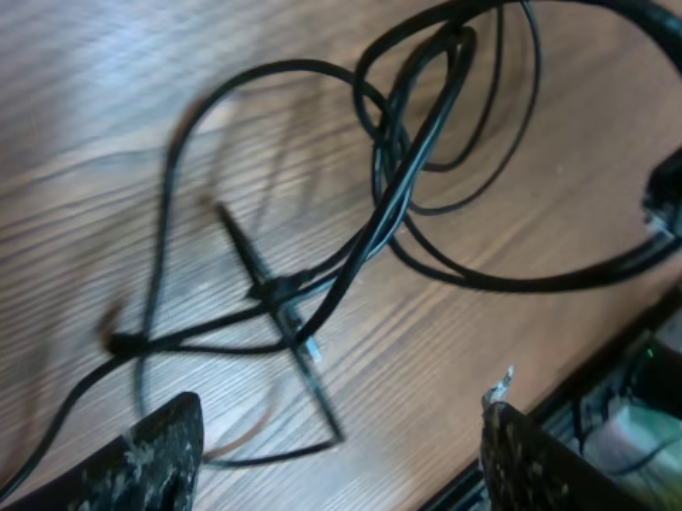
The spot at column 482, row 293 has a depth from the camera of 36.0 cm.
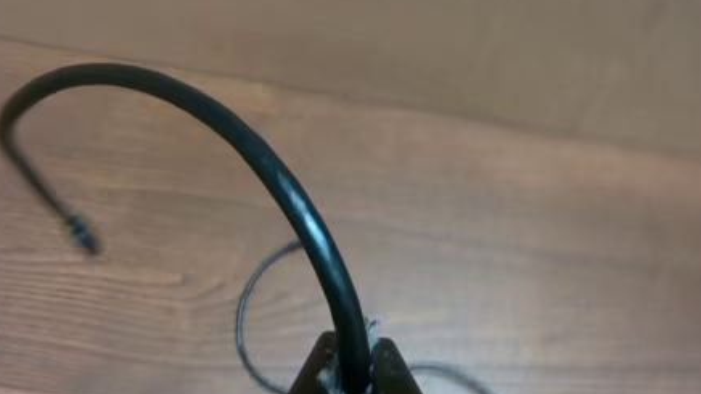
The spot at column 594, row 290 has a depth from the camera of 52.8 cm.
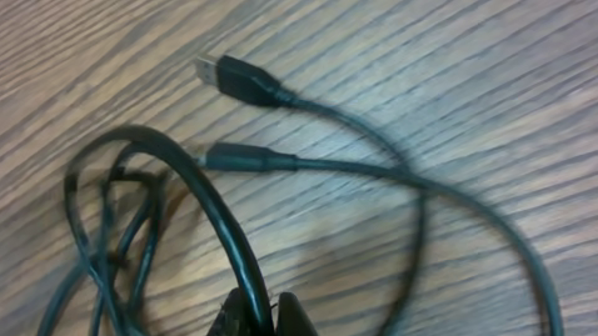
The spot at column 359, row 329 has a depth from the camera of 16.2 cm.
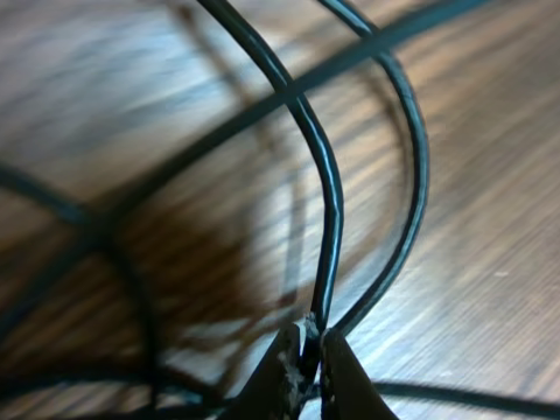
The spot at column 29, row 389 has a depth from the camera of 10.3 cm.
